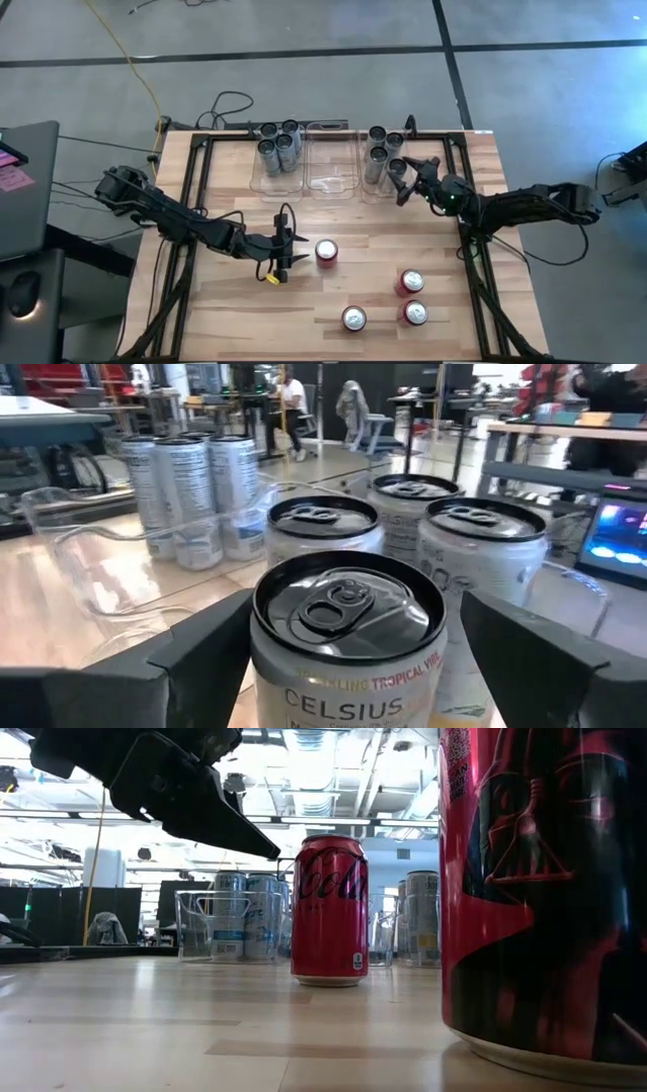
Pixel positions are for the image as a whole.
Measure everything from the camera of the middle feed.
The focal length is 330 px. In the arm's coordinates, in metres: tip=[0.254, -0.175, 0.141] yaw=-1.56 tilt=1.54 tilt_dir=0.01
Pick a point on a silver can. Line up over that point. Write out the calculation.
Silver can: at (347, 637)
Going straight down, the gripper lands at: (361, 603)
Offset right in the picture ≈ -0.005 m
Offset up in the picture ≈ -0.026 m
Picture right, in the arm's axes = (cos(yaw), sin(yaw)) = (cos(-1.56), sin(-1.56)) = (0.011, -1.000)
Picture up, in the arm's axes = (-sin(yaw), cos(yaw)) = (1.000, 0.011)
Move = offset right × picture right + offset up × picture up = -0.005 × (0.011, -1.000) + (-0.026) × (1.000, 0.011) = (-0.026, 0.005) m
New position = tip + move = (0.254, -0.175) + (-0.026, 0.005) = (0.228, -0.170) m
Distance to move = √((-0.026)² + 0.005²) = 0.026 m
Lined up before the move (within 0.02 m)? 0.026 ≥ 0.02, so no
